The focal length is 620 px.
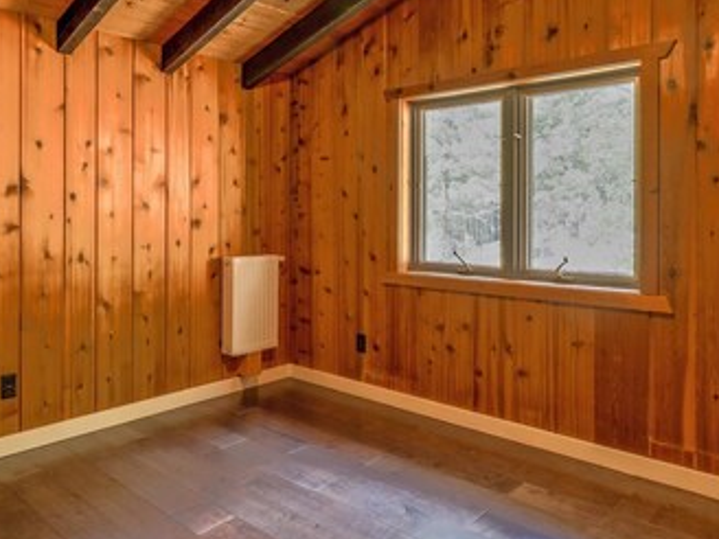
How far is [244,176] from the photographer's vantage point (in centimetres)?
399

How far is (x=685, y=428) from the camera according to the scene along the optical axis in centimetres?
289

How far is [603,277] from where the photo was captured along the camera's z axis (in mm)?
3112

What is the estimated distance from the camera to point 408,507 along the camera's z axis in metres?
2.61

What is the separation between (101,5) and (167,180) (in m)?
1.15

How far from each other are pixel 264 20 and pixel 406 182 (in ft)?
4.11

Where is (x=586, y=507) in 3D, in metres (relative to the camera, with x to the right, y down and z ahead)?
(0.87, 0.92, 2.69)

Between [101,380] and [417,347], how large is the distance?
5.81 feet

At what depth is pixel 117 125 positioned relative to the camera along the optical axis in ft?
10.6

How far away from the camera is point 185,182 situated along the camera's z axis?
3621 millimetres

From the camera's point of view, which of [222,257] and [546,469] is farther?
[222,257]

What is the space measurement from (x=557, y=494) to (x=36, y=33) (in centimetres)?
318

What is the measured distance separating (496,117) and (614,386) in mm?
1444

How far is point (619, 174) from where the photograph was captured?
3018mm

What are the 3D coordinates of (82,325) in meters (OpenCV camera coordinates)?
(-1.47, 0.29, 3.17)

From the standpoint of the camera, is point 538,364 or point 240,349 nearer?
point 538,364

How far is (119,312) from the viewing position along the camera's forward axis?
3345mm

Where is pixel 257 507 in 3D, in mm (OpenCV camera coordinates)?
(-421, 941, 2546)

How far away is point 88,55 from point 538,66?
7.48 ft

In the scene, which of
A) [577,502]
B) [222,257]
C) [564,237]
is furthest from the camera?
[222,257]

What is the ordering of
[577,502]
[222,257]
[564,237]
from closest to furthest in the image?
[577,502] < [564,237] < [222,257]

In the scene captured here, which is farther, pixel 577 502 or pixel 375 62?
pixel 375 62

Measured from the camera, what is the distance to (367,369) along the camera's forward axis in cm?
396
